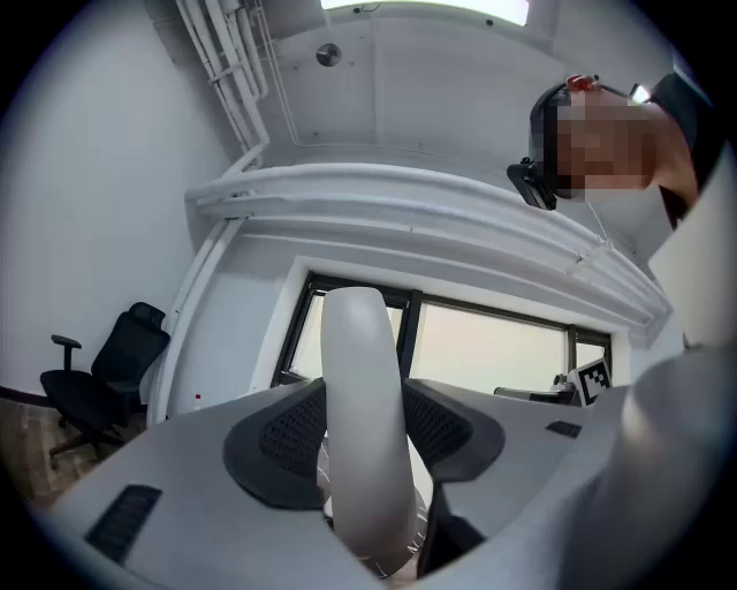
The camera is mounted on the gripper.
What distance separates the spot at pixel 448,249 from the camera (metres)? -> 1.162
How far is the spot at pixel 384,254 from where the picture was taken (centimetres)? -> 119.9
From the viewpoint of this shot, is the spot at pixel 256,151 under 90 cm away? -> No
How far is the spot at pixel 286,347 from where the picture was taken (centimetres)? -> 127.7
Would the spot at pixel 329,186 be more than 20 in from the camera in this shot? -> Yes
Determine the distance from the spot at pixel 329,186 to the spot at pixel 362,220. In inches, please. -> 13.3
